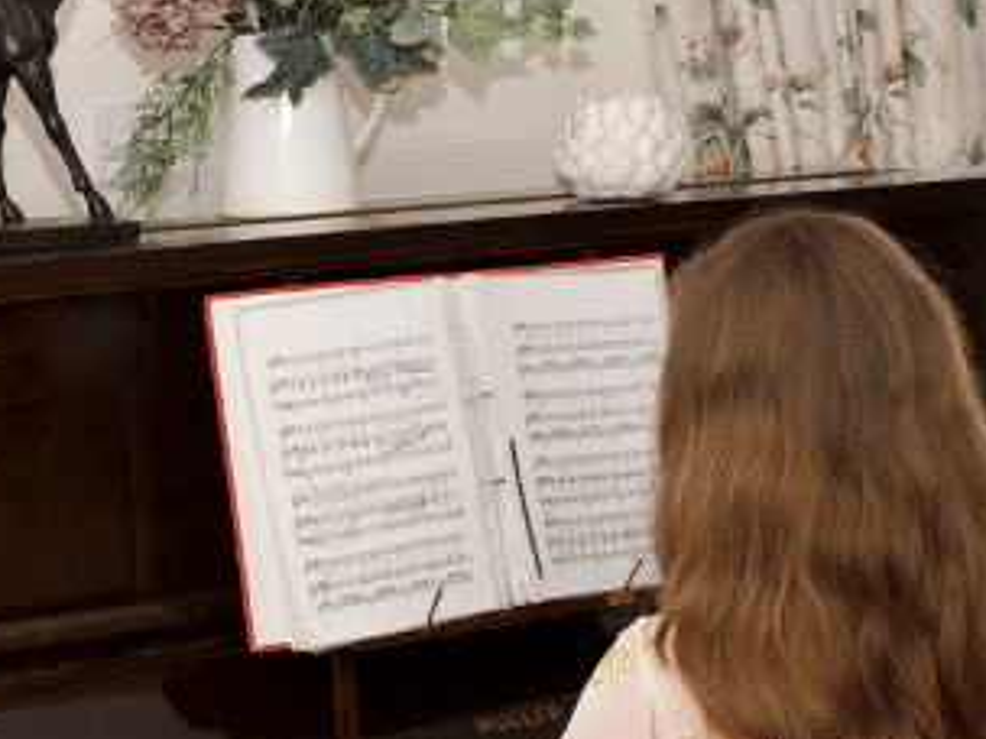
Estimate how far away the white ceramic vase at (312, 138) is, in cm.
265.2
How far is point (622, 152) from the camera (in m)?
2.773
